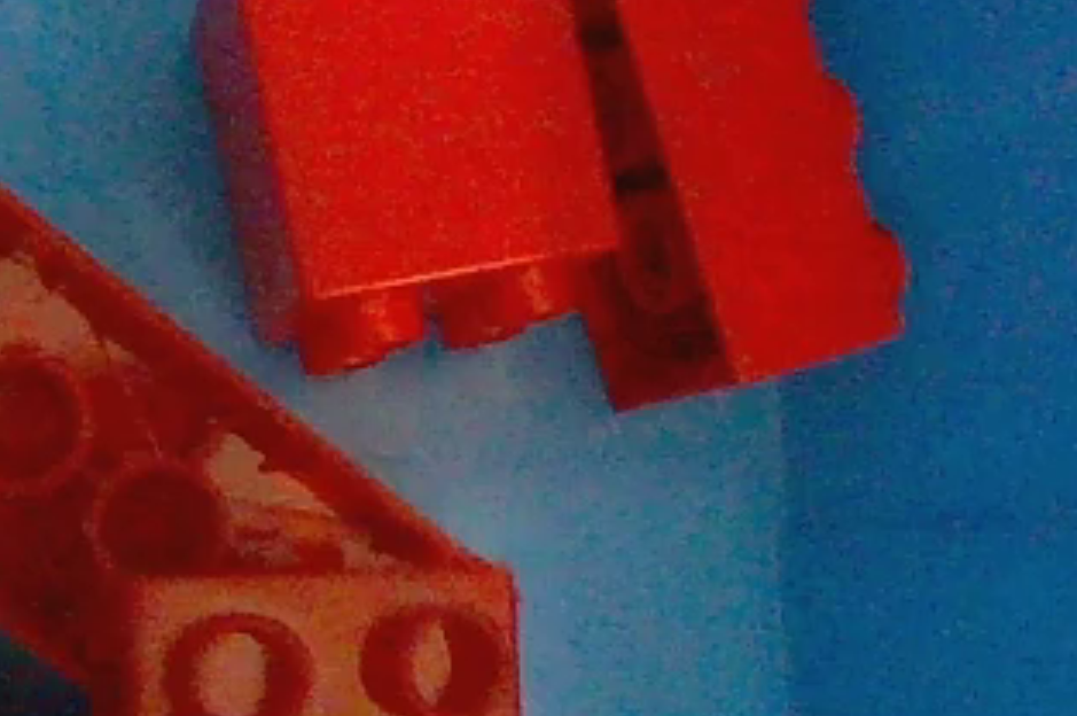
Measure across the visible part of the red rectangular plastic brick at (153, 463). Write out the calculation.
Physical size ≈ 3.1 cm
Edge pixels: (19, 635), (227, 369)
Size in pixels = √((227 − 19)² + (635 − 369)²) = 338 px
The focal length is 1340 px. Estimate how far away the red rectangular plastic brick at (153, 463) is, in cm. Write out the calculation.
Depth = focal length × physical size / size in pixels = 1340 × 3.1 / 338 = 12.3 cm
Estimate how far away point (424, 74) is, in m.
0.126
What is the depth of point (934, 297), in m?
0.131
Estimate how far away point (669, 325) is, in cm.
14.1
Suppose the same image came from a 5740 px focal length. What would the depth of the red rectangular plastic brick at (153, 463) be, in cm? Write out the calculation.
Depth = focal length × physical size / size in pixels = 5740 × 3.1 / 338 = 52.6 cm
